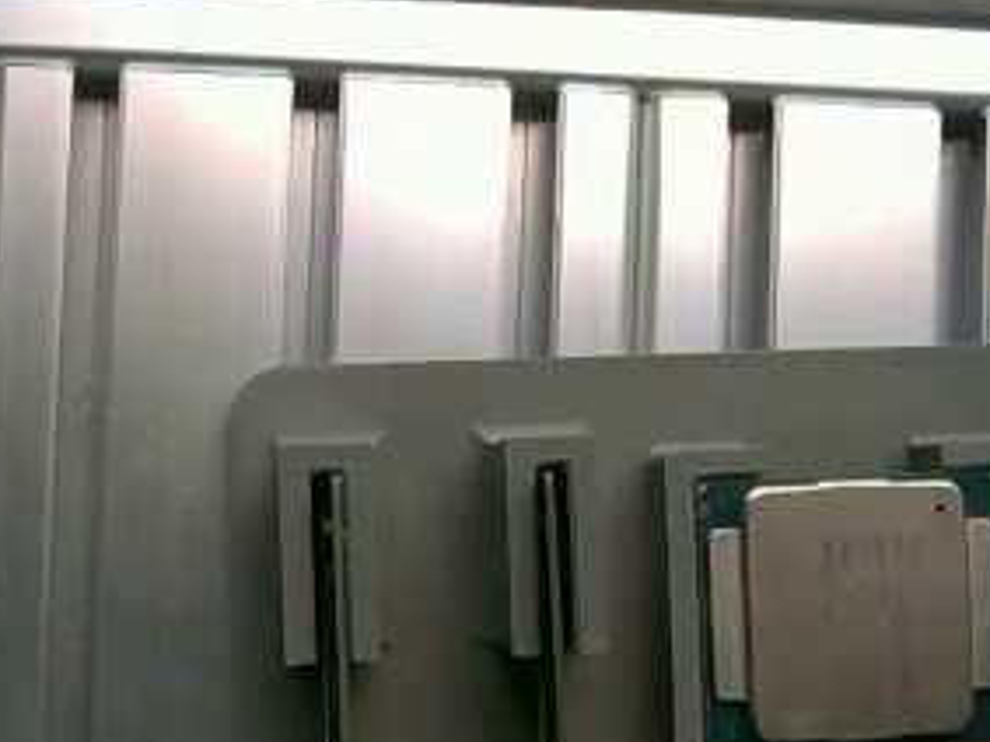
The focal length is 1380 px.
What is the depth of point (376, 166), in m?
0.252
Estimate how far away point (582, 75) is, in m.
0.253
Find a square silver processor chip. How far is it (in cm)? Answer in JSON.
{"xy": [855, 565], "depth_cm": 22.8}
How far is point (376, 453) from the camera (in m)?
0.243
